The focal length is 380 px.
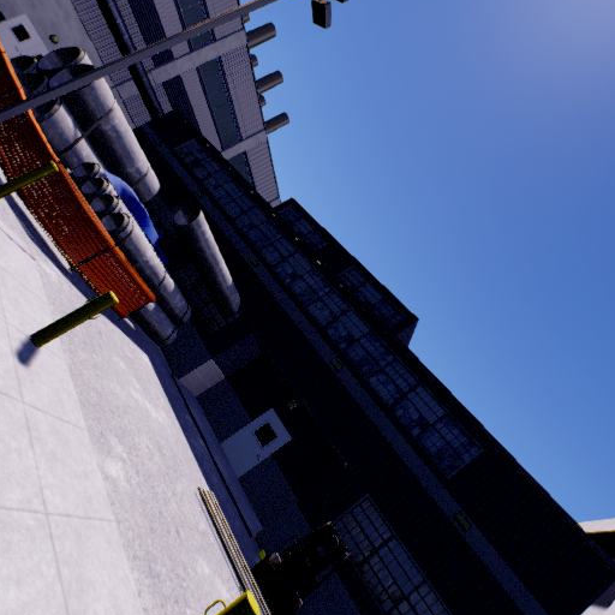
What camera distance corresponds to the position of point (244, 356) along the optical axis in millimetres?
16393

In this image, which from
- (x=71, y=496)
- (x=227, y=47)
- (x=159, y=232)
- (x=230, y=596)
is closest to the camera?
(x=71, y=496)

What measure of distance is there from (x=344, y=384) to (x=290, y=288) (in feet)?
15.6

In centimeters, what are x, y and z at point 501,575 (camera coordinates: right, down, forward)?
(512, 714, 1095)

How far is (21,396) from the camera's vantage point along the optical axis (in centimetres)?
405

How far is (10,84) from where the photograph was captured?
398 inches

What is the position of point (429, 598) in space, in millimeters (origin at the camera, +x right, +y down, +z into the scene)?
(3221, 7802, 10926)

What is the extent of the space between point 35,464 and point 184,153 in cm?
2224

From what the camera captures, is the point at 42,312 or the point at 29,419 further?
the point at 42,312

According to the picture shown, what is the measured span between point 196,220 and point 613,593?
17.7 m

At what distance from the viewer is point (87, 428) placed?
5.47 meters

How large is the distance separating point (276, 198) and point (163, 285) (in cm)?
2841

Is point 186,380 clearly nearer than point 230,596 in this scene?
No

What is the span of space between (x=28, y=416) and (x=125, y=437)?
2.89 metres

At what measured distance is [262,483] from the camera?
14.4m

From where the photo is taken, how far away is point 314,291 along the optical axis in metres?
16.4

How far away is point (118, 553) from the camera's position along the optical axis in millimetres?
4197

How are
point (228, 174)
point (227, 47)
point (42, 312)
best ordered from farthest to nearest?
point (227, 47), point (228, 174), point (42, 312)

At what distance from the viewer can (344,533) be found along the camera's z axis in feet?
38.8

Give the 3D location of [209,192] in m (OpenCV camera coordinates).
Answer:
(-5.33, -6.20, 20.12)

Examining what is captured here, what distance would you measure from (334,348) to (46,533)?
11938 mm

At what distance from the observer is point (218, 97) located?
29.0m

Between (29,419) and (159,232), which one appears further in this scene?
(159,232)
